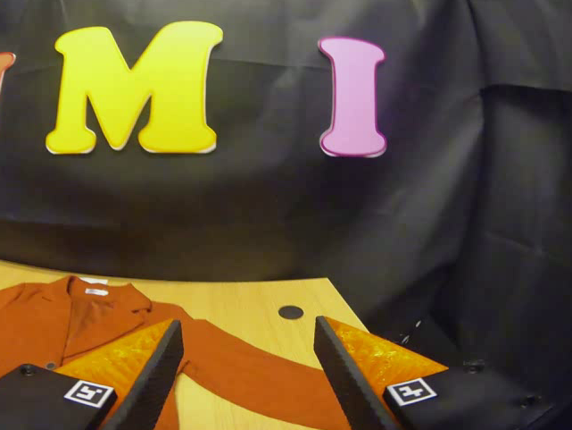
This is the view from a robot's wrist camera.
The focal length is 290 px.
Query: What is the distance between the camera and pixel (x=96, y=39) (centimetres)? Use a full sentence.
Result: From the look of it, pixel (x=96, y=39) is 37.4 cm from the camera.
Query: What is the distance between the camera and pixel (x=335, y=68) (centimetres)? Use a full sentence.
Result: From the look of it, pixel (x=335, y=68) is 52.4 cm from the camera.
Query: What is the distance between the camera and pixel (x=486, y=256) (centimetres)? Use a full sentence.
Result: From the look of it, pixel (x=486, y=256) is 59.4 cm from the camera.
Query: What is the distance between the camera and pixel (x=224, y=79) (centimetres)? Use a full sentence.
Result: From the look of it, pixel (x=224, y=79) is 48.5 cm from the camera.
